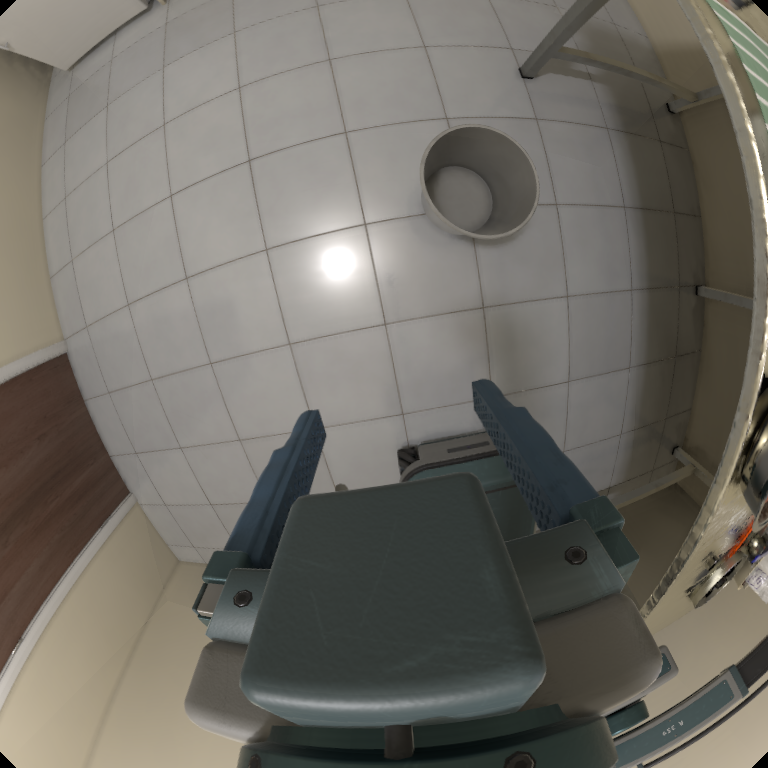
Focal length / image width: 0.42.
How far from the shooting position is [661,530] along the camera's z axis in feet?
3.30

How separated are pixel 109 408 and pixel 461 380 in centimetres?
150.3

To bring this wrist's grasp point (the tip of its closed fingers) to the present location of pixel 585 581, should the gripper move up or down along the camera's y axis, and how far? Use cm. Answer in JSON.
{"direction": "down", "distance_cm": 2.2}

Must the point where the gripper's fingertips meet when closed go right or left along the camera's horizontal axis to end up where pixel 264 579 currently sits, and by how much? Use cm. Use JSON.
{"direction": "left", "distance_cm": 3.3}

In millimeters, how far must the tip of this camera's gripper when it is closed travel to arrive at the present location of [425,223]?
846

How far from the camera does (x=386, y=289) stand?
92.6 cm

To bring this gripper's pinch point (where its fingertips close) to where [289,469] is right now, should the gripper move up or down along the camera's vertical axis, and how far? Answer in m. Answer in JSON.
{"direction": "down", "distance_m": 0.019}

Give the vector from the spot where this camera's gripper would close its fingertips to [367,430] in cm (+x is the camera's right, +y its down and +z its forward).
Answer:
(-6.4, 14.7, 92.9)

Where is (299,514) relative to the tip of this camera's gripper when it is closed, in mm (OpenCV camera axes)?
(-20, 7, -123)

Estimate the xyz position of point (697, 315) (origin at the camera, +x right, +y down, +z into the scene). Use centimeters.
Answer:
(140.1, -30.6, 91.9)

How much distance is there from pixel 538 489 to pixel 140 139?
145.8 centimetres

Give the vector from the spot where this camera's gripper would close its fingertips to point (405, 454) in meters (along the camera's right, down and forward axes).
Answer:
(0.064, 0.219, 0.870)

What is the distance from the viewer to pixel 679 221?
0.78 metres

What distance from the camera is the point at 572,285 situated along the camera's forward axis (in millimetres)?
909

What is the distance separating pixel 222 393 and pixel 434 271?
2.714 feet

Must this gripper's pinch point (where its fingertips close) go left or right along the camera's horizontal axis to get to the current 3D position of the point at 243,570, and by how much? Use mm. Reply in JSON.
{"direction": "left", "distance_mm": 39}

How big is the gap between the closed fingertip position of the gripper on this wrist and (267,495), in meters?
0.09

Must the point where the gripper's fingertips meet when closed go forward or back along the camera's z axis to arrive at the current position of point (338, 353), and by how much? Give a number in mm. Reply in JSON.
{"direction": "forward", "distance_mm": 829}

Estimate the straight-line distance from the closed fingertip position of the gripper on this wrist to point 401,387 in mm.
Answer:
873

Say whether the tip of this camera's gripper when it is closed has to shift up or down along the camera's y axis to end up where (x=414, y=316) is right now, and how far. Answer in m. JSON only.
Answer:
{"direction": "up", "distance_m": 0.218}
